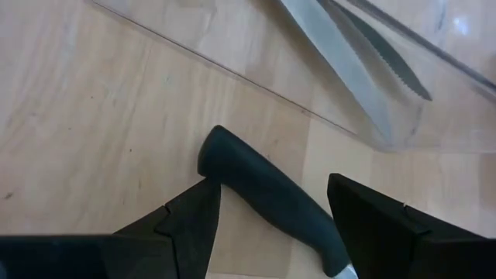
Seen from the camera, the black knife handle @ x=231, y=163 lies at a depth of 12.7 centimeters.
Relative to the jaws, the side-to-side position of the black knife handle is 2.0 centimeters left.
